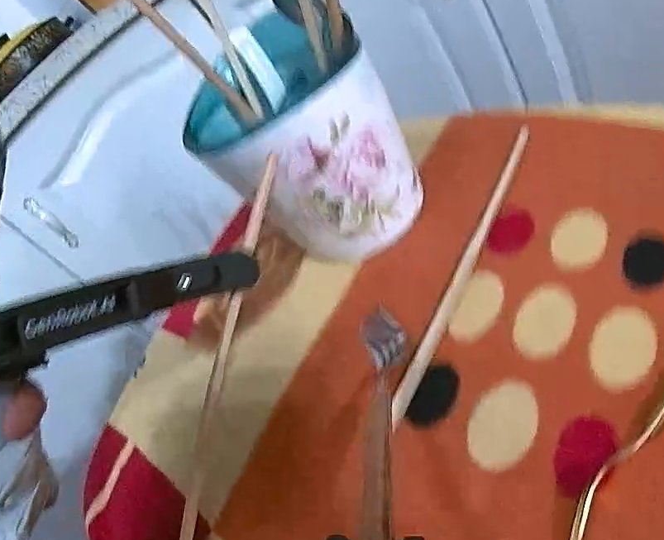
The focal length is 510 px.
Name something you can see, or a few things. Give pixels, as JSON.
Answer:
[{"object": "silver fork", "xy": [379, 416]}]

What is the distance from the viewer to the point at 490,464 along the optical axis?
194 millimetres

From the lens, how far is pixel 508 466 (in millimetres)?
189

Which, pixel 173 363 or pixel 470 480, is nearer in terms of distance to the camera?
pixel 470 480

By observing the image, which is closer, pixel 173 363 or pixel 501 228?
pixel 501 228

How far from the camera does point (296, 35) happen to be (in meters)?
0.323

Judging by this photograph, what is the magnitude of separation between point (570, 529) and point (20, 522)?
226mm

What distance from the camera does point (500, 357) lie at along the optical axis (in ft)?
0.746

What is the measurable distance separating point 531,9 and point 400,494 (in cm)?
58.5

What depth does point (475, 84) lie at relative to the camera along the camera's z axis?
0.688 metres

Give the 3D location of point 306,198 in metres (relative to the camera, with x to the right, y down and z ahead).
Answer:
(-0.015, -0.041, 0.289)

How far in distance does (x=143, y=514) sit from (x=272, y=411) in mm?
114

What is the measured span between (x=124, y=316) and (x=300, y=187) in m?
0.140

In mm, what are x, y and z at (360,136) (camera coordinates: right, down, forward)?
(15, -74, 276)

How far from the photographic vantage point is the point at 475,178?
1.081 feet

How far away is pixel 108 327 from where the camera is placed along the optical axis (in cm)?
16.4

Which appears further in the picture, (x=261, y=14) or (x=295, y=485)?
(x=261, y=14)

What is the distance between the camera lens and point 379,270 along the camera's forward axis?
1.031 ft
